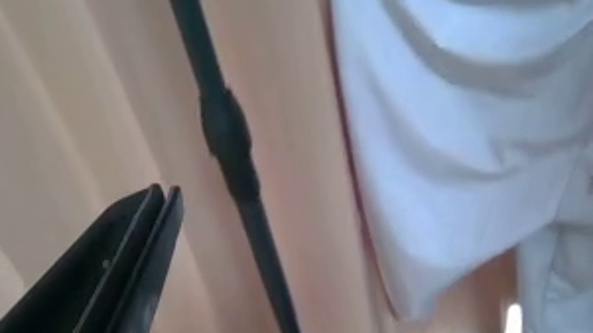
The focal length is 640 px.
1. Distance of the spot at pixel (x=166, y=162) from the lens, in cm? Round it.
71 cm
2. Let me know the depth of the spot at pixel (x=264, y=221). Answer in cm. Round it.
58 cm
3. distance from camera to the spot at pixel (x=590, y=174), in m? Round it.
0.61 m
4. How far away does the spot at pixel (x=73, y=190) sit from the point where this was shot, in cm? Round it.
74 cm
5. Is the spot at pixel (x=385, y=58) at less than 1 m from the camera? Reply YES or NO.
YES
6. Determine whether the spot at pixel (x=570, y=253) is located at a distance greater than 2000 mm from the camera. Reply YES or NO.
NO
